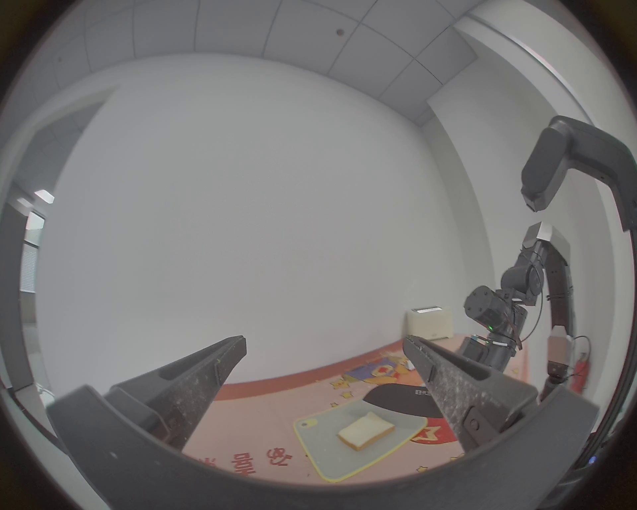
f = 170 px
depth of the surface at (230, 269) ... 582 mm.
farther from lens, the surface at (285, 378) or the surface at (320, 275) ... The surface at (320, 275).
the surface at (235, 252) distance from viewpoint ... 603 mm.
more remote of the surface at (360, 194) and the surface at (199, 243) ... The surface at (360, 194).
Distance (the surface at (230, 269), the surface at (285, 378)) ... 445 mm.
the surface at (284, 333) camera depth ... 605 mm.
